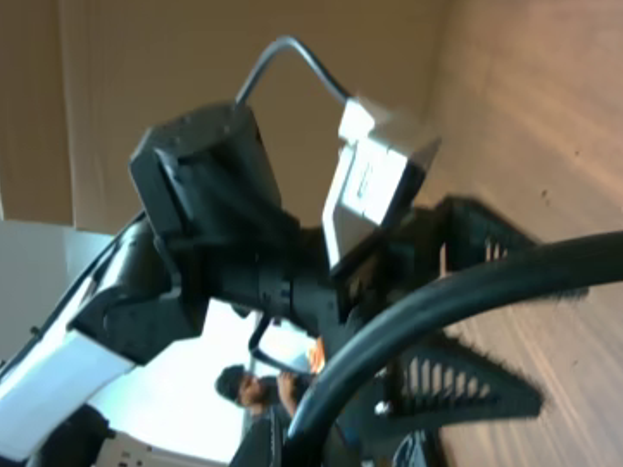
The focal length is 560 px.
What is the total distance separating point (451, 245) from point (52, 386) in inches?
11.16

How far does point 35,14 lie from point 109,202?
0.334 metres

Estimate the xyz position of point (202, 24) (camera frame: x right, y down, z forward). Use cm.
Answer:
(-17.0, -32.7, 87.4)

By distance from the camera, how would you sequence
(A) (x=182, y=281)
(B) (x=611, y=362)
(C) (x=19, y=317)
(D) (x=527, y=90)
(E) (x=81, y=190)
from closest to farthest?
(A) (x=182, y=281), (B) (x=611, y=362), (D) (x=527, y=90), (E) (x=81, y=190), (C) (x=19, y=317)

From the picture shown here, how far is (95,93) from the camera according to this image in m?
0.940

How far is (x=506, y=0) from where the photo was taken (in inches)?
23.79

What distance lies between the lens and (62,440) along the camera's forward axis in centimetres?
47.0

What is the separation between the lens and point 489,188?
0.587 meters

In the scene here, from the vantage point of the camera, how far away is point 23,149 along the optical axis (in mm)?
999

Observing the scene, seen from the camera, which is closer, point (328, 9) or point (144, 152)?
point (144, 152)

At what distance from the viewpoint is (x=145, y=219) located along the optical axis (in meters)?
0.362

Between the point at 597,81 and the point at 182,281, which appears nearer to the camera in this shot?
the point at 182,281

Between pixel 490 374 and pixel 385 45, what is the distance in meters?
0.751

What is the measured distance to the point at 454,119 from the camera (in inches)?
28.81

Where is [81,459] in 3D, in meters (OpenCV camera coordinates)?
(-0.197, 0.194, 0.472)

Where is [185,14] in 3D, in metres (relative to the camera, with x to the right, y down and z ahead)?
(-0.196, -0.341, 0.868)

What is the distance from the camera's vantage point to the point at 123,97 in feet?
3.078

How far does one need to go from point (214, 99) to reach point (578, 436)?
74.1 cm

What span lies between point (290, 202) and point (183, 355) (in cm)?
221.3

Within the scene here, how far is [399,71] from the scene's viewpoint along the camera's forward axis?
2.950 ft

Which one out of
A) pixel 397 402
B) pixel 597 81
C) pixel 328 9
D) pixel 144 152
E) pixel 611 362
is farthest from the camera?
pixel 328 9

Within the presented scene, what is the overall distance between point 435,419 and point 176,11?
0.804 m

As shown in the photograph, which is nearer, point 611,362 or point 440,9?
point 611,362
